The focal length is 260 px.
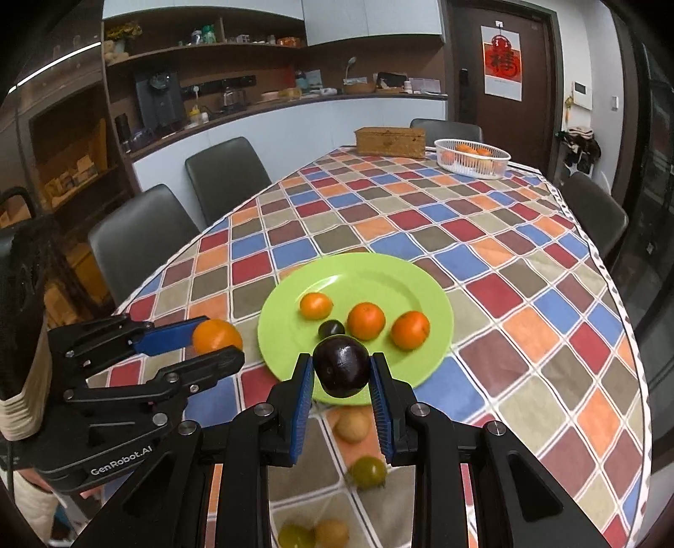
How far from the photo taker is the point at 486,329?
267 millimetres

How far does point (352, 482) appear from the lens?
17.1 centimetres

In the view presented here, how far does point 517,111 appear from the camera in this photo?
1378 mm

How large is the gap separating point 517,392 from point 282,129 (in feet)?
5.261

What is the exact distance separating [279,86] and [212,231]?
1.917 metres

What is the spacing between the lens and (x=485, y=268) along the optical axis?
34.6cm

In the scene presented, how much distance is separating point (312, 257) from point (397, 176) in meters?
0.420

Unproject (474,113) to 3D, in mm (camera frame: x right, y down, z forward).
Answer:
(1111, -1472, 1582)

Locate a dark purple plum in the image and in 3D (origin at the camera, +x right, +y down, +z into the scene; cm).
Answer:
[341, 366], at (0.0, 3.2, 10.6)

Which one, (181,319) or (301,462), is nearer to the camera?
(301,462)

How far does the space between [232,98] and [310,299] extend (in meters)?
1.648

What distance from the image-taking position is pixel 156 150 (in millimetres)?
707

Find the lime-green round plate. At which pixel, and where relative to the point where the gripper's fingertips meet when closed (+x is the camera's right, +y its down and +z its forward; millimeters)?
[291,333], offset (-57, 12, 158)

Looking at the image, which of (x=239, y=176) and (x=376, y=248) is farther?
(x=239, y=176)

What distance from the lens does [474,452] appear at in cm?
6.2

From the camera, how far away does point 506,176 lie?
26.04 inches

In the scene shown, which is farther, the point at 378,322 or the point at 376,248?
the point at 376,248

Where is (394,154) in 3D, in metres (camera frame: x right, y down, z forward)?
(0.188, -0.483, 0.823)

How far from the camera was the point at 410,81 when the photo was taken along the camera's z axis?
57.22 inches
